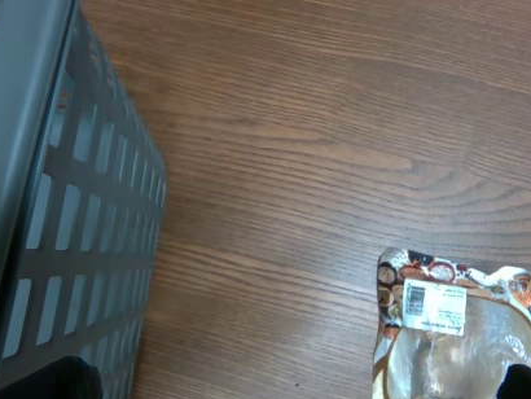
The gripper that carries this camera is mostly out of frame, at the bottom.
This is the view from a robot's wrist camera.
Input: If the end effector should aim straight at the grey basket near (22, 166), what in-plane move is needed?
Output: left by 69 mm / up by 41 mm
Input: State the distance between the gripper fingertips and the white barcode label near (433, 299).
Output: approximately 269 mm
Input: What is the forward (approach-axis) distance from the jaw tips to the grey basket?
Output: approximately 33 mm
